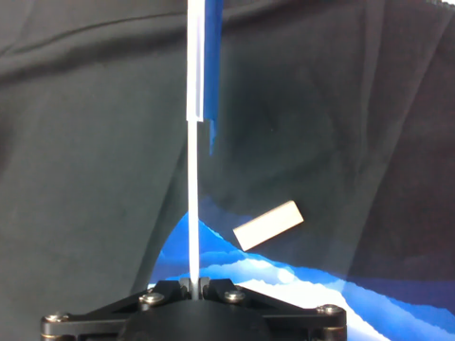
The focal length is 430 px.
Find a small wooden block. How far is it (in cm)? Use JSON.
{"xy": [282, 218], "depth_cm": 47.1}
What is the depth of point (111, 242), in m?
0.478
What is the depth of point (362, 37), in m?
0.492
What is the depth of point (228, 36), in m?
0.490
